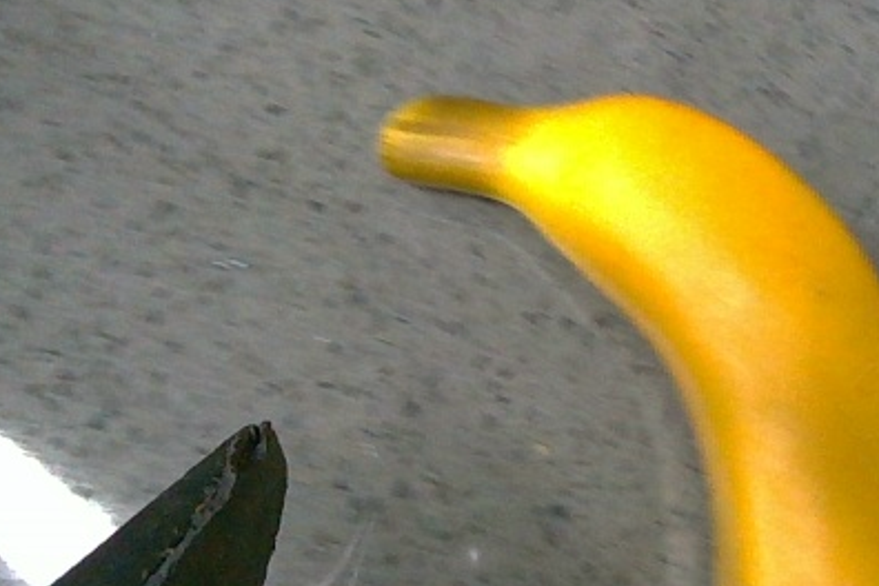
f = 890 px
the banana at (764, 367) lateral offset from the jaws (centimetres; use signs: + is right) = 2.4
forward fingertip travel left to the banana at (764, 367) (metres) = 0.028
